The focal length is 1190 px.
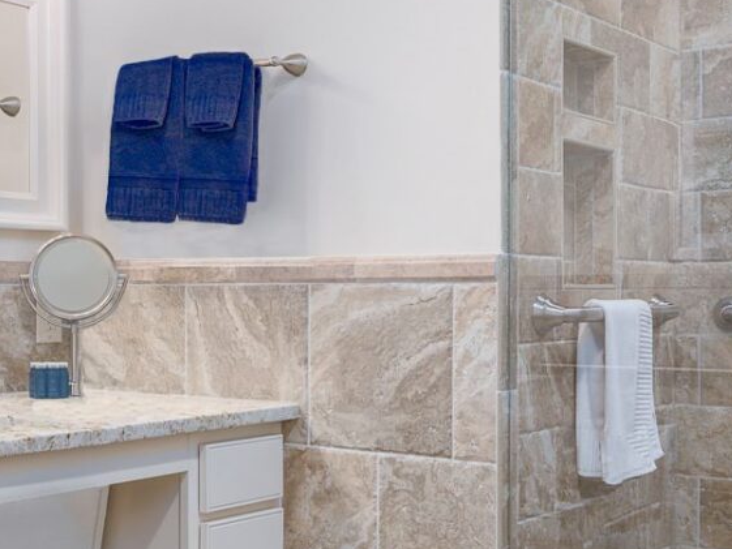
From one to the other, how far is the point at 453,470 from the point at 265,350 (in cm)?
52

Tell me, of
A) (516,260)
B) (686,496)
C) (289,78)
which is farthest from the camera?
(289,78)

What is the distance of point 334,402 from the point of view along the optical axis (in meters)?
2.39

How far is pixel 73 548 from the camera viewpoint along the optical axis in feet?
7.76

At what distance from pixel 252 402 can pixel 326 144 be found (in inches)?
21.8

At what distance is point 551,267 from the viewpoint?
200 cm

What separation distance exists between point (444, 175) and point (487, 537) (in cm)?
67

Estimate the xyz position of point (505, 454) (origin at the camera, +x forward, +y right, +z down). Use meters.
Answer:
(2.12, 0.25, 0.32)

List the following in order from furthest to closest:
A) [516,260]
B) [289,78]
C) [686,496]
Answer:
1. [289,78]
2. [516,260]
3. [686,496]

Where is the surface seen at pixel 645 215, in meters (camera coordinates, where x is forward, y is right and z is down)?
(1.81, 0.43, -0.09)

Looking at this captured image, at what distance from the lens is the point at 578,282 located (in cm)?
194

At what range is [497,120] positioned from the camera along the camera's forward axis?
2151 millimetres

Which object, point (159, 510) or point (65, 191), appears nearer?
point (159, 510)

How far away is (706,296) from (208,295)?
1.22 meters

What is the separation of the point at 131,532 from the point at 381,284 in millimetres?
689

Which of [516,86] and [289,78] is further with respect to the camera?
[289,78]

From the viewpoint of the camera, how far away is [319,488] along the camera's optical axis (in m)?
2.41

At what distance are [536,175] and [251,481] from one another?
0.85 m

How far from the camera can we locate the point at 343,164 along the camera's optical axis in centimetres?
241

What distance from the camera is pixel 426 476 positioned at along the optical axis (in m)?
2.24

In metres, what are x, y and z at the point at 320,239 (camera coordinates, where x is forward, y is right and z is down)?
(2.45, -0.09, -0.07)

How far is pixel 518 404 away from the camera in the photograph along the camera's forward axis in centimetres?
209
